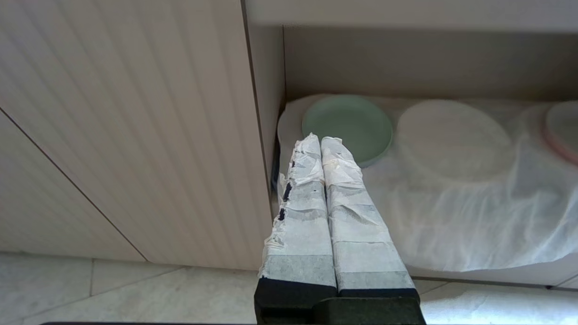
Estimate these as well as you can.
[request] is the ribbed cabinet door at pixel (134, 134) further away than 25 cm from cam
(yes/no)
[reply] yes
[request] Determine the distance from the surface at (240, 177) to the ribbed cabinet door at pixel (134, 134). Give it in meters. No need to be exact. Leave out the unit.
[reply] 0.19
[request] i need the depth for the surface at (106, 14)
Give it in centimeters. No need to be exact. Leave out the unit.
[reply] 35
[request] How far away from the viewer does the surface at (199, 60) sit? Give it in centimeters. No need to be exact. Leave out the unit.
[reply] 38
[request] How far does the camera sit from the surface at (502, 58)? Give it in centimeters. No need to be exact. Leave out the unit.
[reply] 74
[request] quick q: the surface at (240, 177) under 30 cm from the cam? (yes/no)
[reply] no
